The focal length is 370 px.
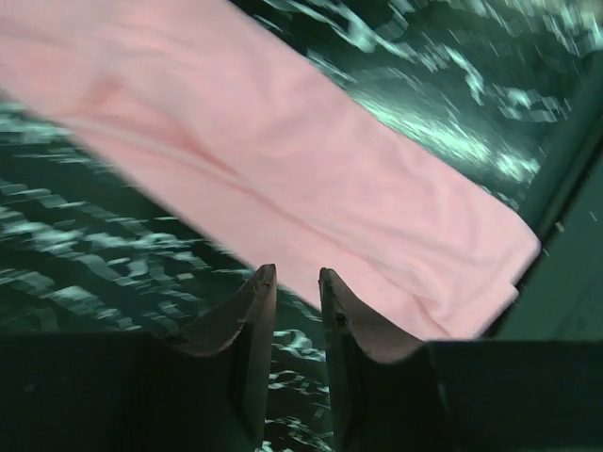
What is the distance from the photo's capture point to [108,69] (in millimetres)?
294

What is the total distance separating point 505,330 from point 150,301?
346 millimetres

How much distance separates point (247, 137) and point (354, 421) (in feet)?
0.89

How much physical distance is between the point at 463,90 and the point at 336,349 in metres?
0.28

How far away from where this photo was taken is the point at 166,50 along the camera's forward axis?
0.29 metres

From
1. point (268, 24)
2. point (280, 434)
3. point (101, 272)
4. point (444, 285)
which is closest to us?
point (268, 24)

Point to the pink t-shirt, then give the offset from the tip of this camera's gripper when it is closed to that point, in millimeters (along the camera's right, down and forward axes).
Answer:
(329,169), offset (24, -69, 160)

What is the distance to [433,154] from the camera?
310 mm

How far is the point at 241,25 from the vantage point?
0.29m

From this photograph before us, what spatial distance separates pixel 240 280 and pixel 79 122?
0.646 ft

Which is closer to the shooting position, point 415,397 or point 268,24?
point 415,397

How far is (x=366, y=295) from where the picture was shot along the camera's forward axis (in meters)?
0.34

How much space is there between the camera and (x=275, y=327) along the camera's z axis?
1.190ft

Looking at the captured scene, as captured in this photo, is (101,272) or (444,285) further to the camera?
(101,272)

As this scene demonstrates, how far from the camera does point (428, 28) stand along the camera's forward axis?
11.26 inches

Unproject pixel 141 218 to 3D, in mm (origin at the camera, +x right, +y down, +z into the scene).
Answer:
(-150, -10, 342)

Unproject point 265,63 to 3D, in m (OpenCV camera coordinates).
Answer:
(-0.031, -0.135, 0.296)

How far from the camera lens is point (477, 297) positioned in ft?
1.09
